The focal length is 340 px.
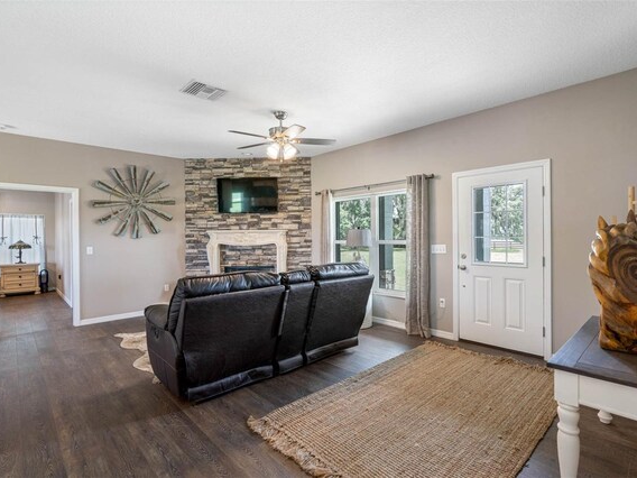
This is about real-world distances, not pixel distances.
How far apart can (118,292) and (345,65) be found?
5.07 meters

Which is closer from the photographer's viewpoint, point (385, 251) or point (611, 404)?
point (611, 404)

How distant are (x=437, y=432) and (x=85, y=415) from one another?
2538 mm

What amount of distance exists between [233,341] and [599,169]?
3.64 metres

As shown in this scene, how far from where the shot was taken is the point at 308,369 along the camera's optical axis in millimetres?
3298

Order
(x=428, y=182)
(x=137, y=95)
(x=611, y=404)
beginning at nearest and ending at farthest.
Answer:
1. (x=611, y=404)
2. (x=137, y=95)
3. (x=428, y=182)

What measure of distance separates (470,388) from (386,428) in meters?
0.97

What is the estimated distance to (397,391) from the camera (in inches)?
109

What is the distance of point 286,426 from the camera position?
229 centimetres

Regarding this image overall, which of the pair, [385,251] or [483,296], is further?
[385,251]

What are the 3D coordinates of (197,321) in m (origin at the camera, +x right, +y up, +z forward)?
(-0.87, -0.60, 2.48)

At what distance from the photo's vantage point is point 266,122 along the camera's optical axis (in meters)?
4.34

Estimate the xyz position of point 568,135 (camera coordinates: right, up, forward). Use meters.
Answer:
(2.49, 1.03, 3.23)

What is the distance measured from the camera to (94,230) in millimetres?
5458

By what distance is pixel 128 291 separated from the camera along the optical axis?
18.9ft

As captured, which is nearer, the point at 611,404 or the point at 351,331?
the point at 611,404

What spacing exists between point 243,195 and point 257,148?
3.27 feet

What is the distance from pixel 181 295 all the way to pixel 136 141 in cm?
380

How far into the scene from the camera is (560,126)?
328 centimetres

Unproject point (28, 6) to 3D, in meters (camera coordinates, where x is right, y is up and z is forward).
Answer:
(-1.81, 1.45, 2.18)

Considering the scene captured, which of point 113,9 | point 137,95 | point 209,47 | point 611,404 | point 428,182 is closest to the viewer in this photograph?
point 611,404

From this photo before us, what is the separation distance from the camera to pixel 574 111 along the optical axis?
3.19 meters

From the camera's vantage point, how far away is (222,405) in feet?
8.69
